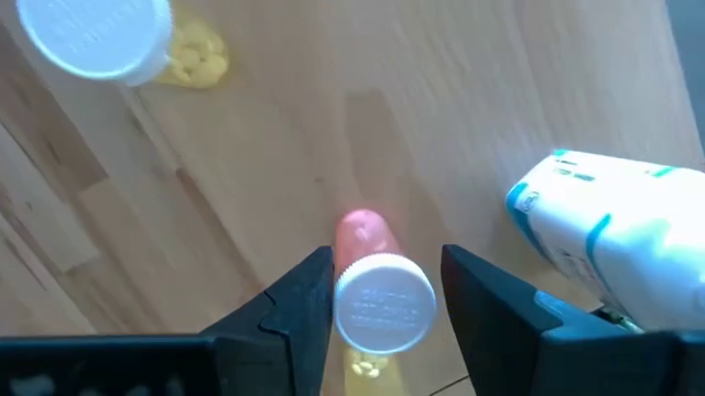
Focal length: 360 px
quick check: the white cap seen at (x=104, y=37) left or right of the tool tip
For the white cap seen at (x=104, y=37), it's left.

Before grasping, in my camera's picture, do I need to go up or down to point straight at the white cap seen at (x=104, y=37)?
Needs to go up.

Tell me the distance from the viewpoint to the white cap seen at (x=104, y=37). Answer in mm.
I'd say 71 mm.

